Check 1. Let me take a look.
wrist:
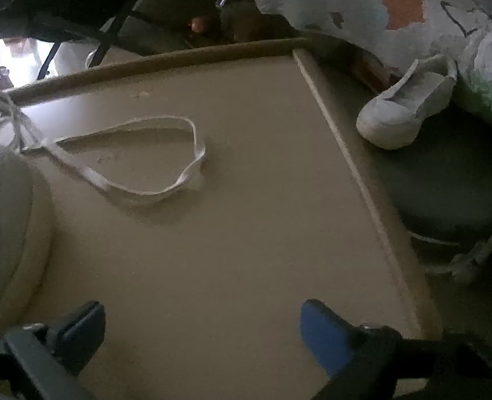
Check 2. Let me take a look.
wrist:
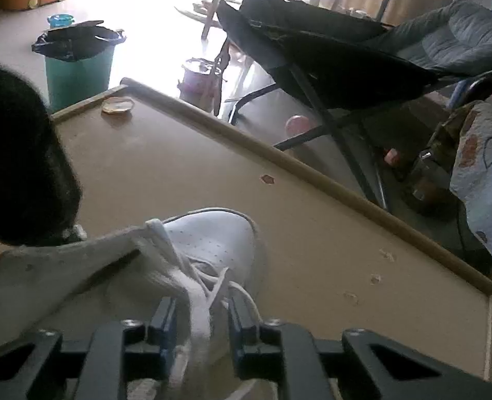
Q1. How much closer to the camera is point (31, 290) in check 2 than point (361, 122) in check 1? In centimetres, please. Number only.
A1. 39.8

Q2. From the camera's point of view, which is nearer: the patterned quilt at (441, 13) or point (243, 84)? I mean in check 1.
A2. point (243, 84)

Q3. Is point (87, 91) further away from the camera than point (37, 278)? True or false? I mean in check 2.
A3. true

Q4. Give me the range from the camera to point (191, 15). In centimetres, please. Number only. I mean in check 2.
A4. 219.1

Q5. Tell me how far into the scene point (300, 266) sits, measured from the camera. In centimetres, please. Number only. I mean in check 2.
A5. 30.0

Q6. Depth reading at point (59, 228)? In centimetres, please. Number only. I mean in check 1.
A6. 20.2

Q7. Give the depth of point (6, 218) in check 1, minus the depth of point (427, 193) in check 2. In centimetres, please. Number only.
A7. -107.5

